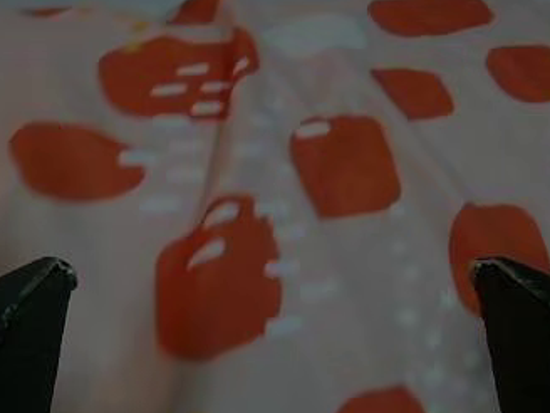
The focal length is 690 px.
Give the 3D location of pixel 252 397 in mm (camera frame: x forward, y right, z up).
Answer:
(257, -9, -71)

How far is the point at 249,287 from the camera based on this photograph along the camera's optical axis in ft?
0.88

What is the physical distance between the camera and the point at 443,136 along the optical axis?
1.108 ft

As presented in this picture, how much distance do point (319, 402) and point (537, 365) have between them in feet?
0.60

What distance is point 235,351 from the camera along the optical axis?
258mm

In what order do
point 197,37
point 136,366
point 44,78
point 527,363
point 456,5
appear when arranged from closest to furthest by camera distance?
point 527,363 → point 136,366 → point 44,78 → point 197,37 → point 456,5

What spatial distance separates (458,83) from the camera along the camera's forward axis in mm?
357

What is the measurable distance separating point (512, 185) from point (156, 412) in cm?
20.1

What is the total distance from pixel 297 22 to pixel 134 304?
0.600ft

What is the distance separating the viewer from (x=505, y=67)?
0.37 meters

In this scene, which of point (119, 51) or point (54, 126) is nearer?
point (54, 126)

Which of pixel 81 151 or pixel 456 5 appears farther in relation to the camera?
pixel 456 5

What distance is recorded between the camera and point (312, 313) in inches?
11.03

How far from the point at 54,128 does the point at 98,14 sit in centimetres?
9.5

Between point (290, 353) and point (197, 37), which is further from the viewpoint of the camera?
point (197, 37)

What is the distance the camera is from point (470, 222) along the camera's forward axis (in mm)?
324

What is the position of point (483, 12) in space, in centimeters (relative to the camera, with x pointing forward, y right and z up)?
(39.6, 11.6, 10.9)

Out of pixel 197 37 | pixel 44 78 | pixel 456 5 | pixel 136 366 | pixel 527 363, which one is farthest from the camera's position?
pixel 456 5

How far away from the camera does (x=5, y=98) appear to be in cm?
27.3

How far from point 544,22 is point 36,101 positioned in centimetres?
28.2

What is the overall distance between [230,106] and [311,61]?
58 millimetres

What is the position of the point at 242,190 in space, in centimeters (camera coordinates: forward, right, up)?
(28.1, -1.4, 0.7)

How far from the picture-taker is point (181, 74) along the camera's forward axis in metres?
0.32
